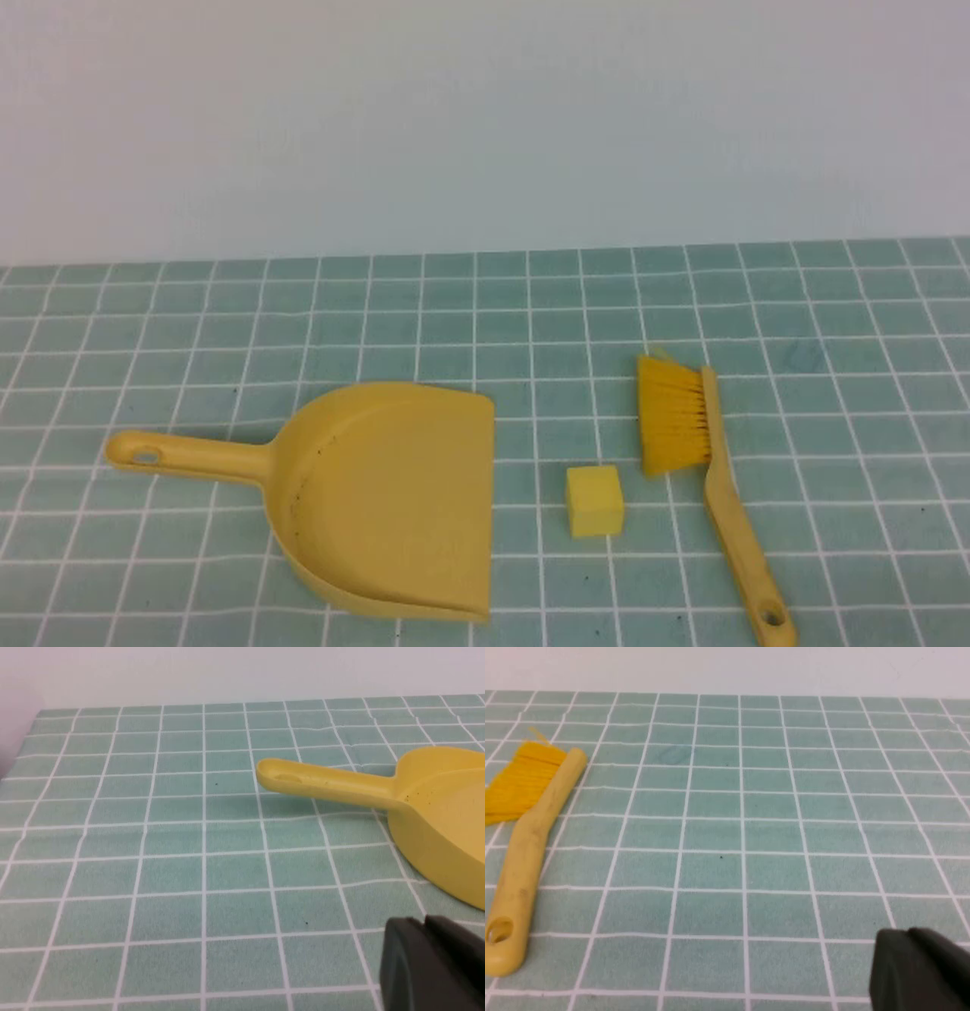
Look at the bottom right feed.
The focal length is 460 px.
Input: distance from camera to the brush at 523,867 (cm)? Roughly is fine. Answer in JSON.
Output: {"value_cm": 31}
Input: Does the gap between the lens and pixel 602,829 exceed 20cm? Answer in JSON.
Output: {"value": true}
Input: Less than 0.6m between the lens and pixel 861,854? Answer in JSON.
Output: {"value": true}
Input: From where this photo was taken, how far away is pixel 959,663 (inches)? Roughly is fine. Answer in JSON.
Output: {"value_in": 21}
